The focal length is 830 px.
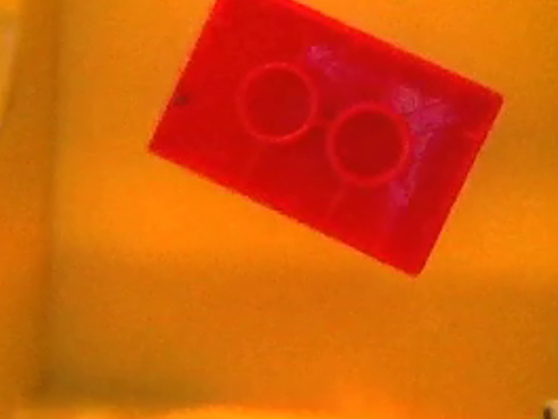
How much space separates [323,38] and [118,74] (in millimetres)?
39

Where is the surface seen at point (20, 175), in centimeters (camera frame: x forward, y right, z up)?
(13.9, -4.4, 0.6)

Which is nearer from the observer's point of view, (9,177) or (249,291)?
(9,177)

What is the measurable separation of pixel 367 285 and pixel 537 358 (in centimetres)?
3.4

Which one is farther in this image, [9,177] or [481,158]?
[481,158]

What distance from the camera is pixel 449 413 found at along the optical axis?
0.161m

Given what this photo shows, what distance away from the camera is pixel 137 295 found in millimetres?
161

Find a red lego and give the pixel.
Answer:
(325,123)

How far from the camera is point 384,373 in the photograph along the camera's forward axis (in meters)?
0.161

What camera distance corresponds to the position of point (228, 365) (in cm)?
16.2

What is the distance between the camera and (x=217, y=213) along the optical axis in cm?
15.8

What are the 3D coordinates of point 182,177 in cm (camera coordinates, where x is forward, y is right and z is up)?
(15.7, -1.8, 0.6)

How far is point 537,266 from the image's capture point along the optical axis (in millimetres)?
157

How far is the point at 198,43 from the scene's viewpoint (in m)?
0.152

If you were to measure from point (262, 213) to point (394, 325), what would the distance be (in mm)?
33

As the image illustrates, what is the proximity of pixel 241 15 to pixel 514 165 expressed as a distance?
5.8cm

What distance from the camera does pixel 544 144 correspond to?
155mm
